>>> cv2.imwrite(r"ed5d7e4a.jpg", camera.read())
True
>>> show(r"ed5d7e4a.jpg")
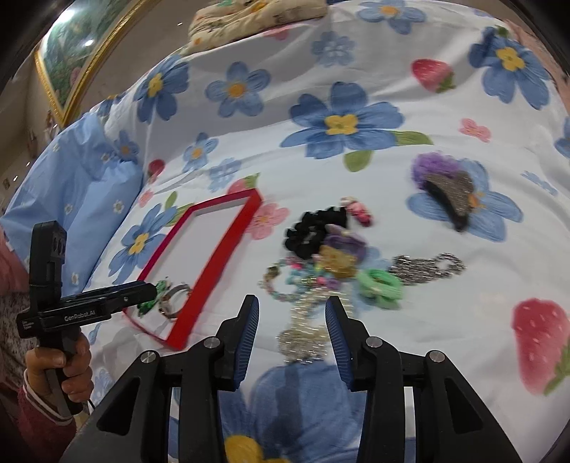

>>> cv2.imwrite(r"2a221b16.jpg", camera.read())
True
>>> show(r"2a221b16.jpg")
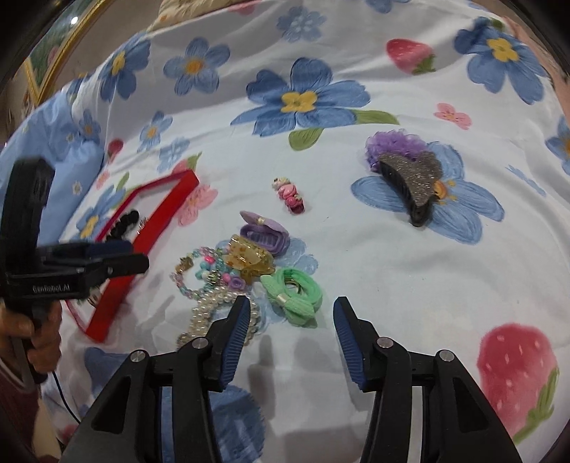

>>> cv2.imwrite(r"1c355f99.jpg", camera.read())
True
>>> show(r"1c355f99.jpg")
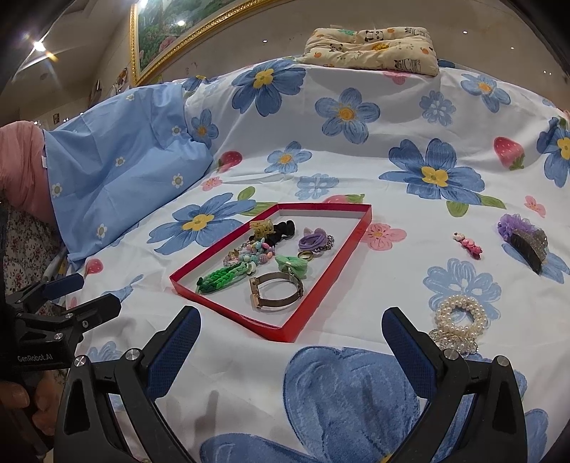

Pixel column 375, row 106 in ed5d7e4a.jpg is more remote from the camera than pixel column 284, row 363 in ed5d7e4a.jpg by 9 inches.
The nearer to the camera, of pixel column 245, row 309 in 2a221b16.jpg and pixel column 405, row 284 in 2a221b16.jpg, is pixel column 245, row 309 in 2a221b16.jpg.
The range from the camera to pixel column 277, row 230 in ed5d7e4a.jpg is 13 inches.
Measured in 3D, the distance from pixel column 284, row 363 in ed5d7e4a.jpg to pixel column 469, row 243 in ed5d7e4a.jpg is 9 inches.
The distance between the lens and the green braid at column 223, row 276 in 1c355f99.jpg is 11 inches.
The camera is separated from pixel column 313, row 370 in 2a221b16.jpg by 5 inches.
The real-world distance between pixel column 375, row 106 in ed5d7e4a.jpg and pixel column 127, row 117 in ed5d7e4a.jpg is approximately 33 inches.
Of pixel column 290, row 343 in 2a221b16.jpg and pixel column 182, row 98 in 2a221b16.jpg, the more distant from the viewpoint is pixel column 182, row 98 in 2a221b16.jpg.
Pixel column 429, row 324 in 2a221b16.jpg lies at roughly 5 inches from the camera.
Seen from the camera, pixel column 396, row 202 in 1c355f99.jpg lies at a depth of 15 inches.
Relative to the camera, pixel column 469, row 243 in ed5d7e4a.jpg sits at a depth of 7 inches.
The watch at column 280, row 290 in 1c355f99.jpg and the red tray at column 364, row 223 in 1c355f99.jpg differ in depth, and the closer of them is the watch.
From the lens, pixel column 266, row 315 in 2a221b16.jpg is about 6 inches away.
